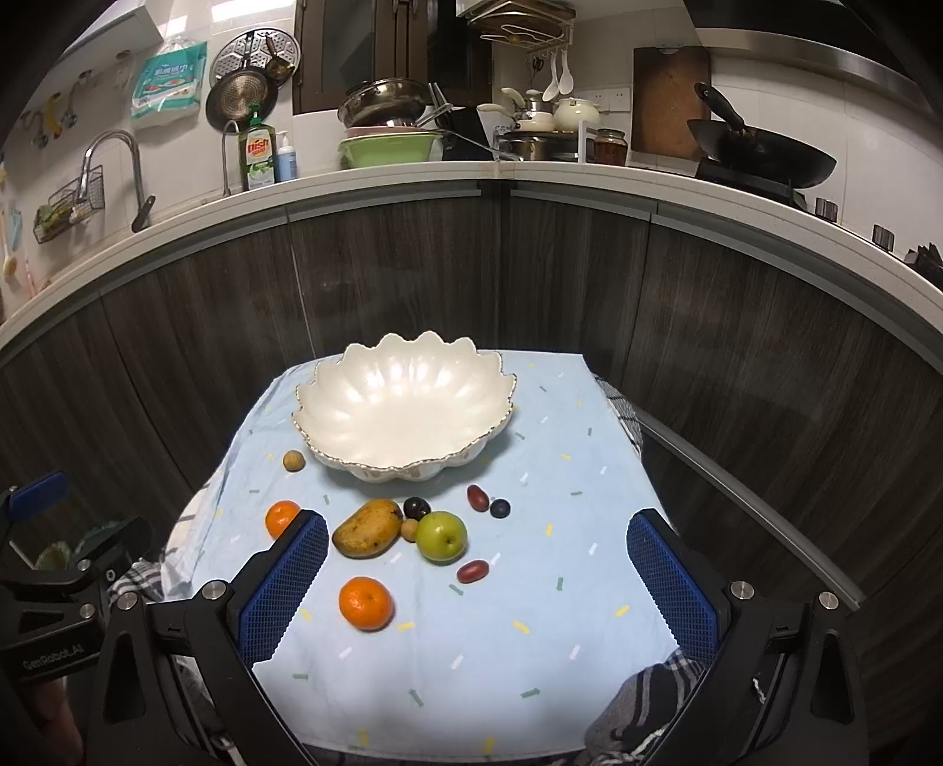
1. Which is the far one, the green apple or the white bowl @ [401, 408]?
white bowl
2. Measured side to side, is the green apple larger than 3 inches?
no
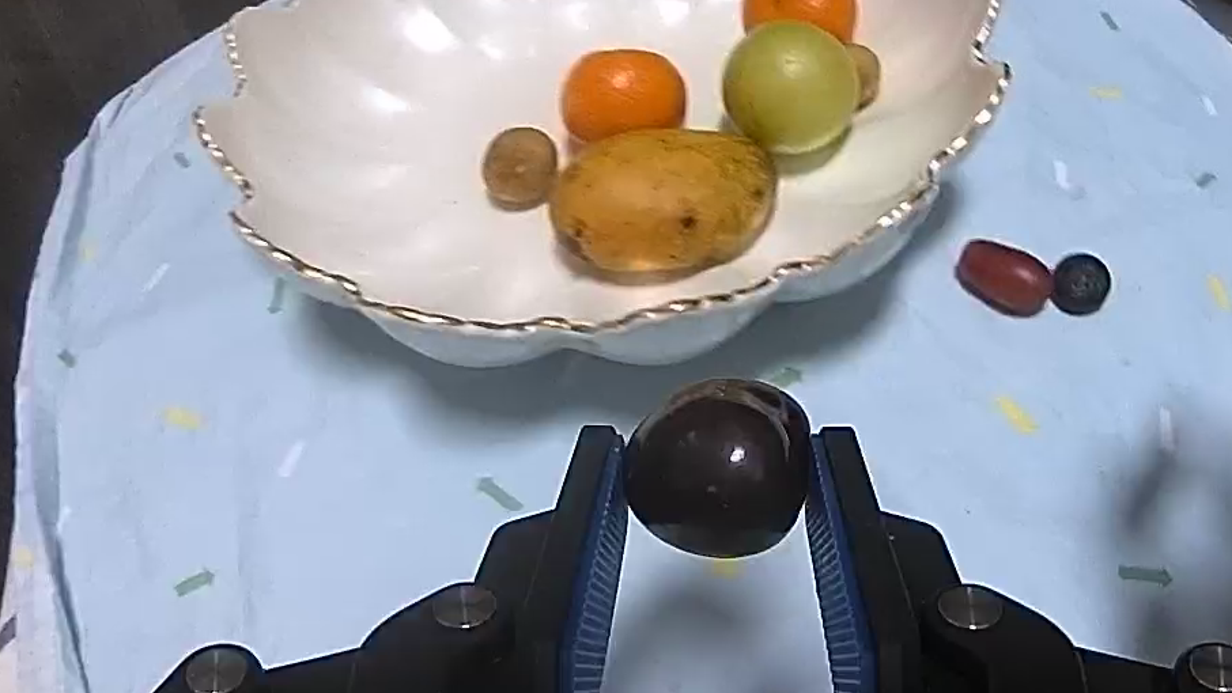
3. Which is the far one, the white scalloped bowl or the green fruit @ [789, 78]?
white scalloped bowl
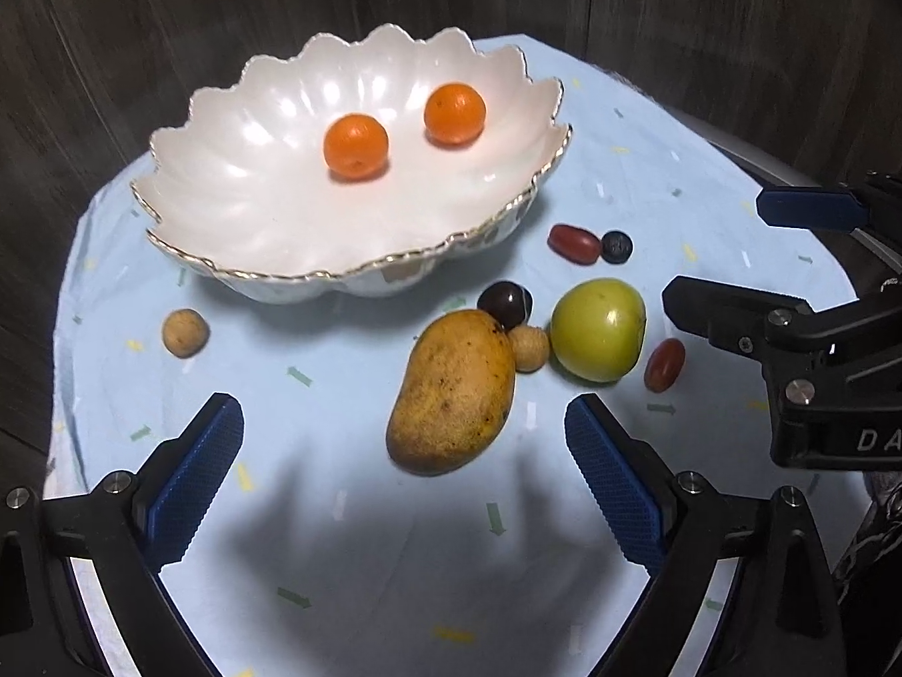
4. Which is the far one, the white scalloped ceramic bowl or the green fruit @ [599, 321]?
white scalloped ceramic bowl
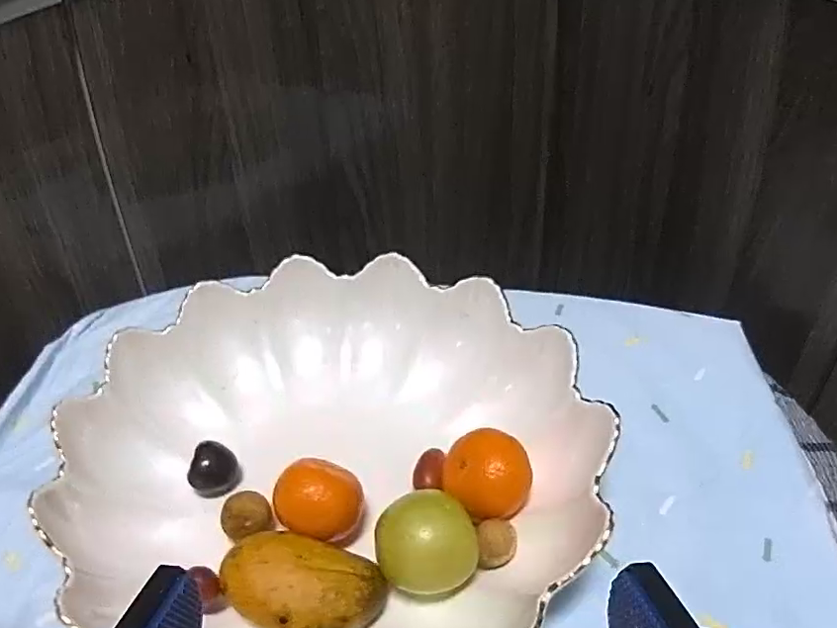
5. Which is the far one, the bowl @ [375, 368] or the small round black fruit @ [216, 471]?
bowl
